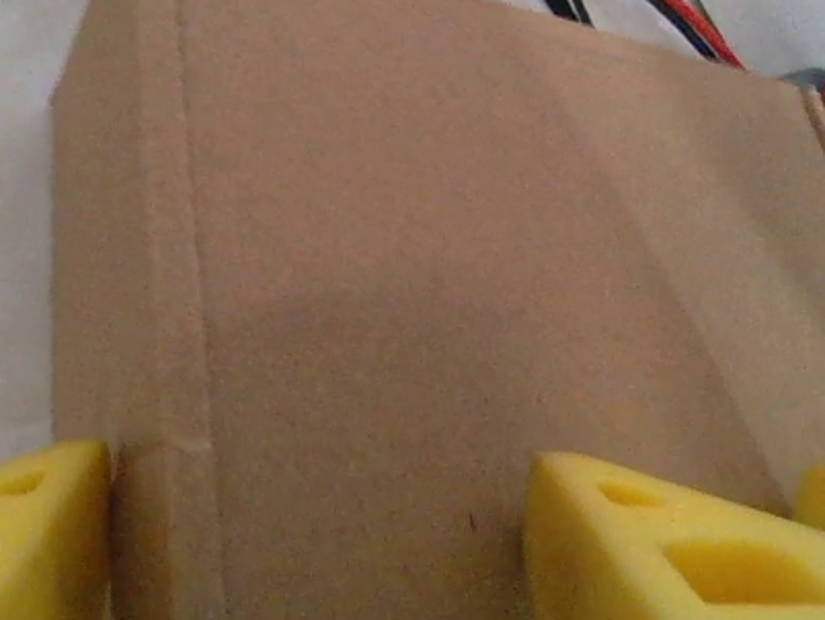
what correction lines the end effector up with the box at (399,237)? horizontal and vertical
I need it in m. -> Right: 0.009 m, up: 0.022 m.
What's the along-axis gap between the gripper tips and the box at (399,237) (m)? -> About 0.021 m.
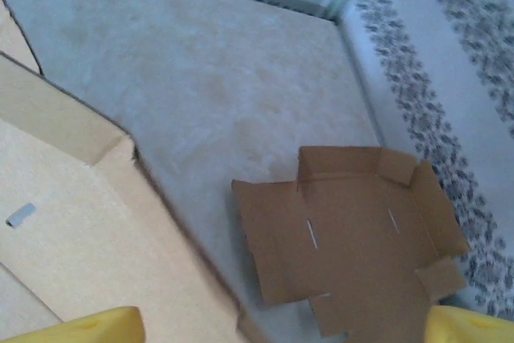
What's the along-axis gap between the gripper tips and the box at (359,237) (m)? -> About 0.329 m.
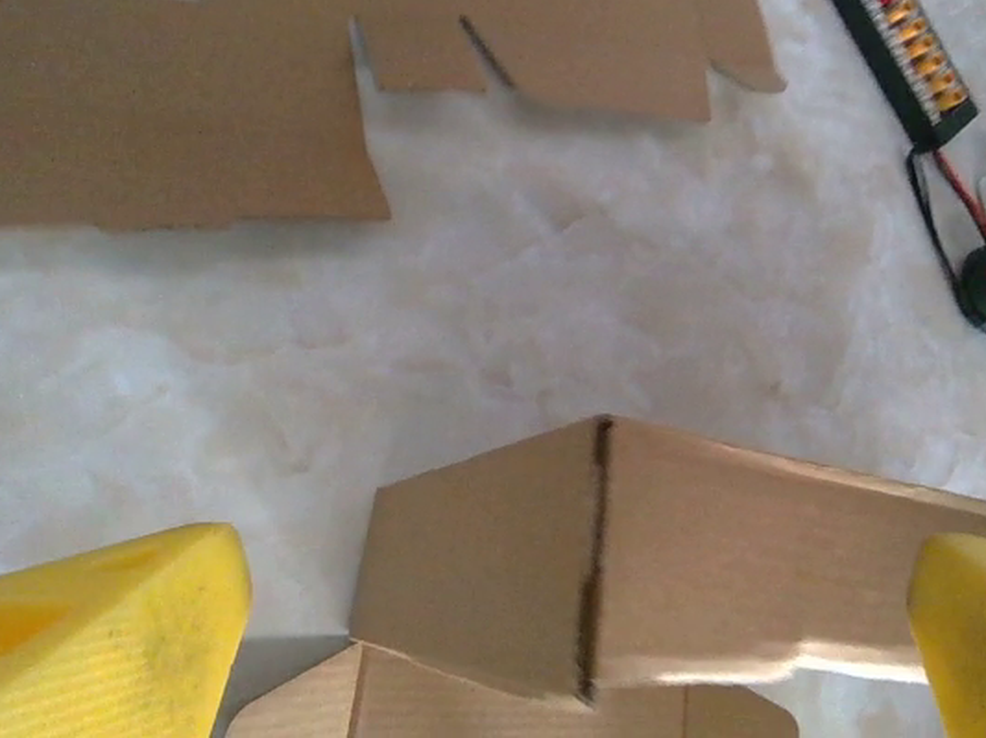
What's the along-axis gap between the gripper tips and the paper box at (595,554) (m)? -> About 0.031 m.
